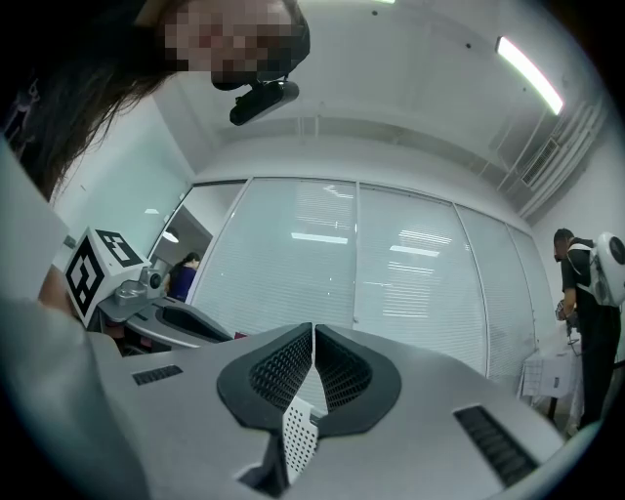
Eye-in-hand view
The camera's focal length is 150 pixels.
Distance of the surface at 301,121 from the lens, in centimeters?
Answer:
149.6 cm
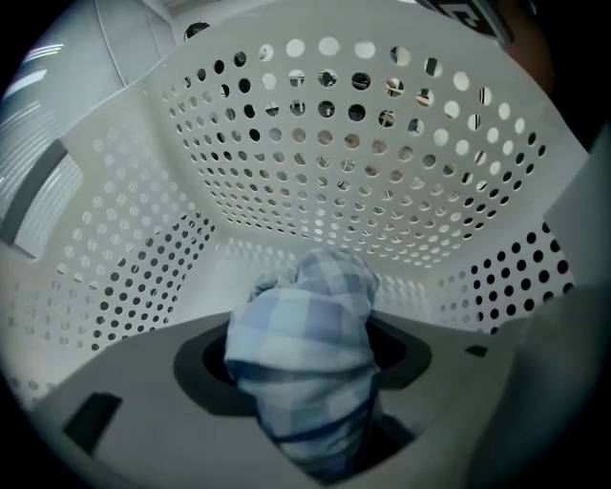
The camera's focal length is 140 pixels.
Distance of the surface at 378,158 from the lens, in centimeters?
Answer:
7.8 cm
